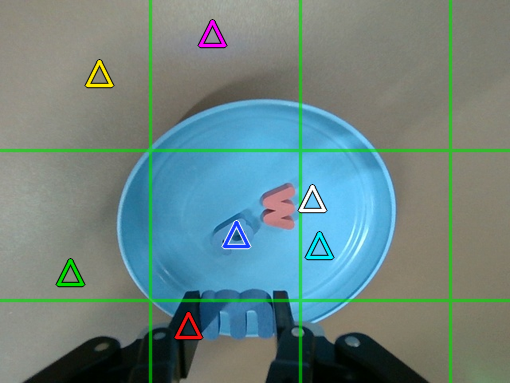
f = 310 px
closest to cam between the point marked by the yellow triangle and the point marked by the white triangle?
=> point marked by the yellow triangle
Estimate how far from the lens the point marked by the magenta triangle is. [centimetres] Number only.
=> 18.3
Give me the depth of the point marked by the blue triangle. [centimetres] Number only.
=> 23.8
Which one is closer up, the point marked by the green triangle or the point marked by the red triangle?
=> point marked by the red triangle
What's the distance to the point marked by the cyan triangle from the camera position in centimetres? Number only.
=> 25.0
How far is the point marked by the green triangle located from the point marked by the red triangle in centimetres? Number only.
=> 16.8
